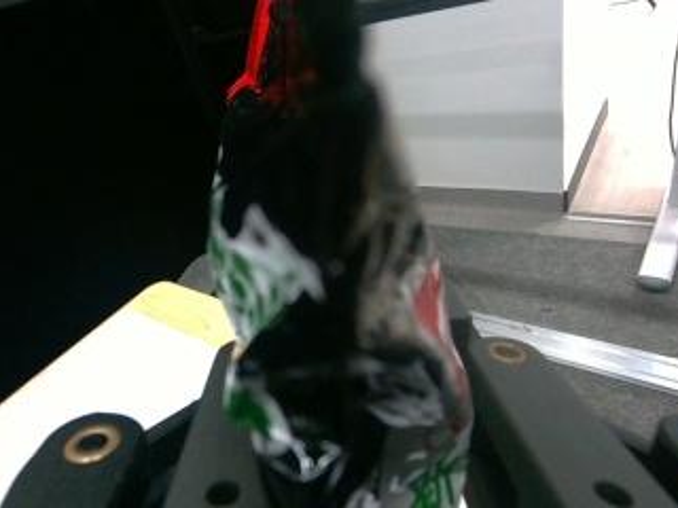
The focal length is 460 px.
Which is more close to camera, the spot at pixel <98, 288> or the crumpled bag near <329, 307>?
The crumpled bag near <329, 307>

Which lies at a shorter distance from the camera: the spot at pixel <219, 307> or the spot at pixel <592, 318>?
The spot at pixel <219, 307>

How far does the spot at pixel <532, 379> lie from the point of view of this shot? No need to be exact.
3 inches

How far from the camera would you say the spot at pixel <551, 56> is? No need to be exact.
50 inches

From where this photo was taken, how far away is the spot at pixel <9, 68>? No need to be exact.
35 inches

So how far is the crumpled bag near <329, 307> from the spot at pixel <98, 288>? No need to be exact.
49 inches

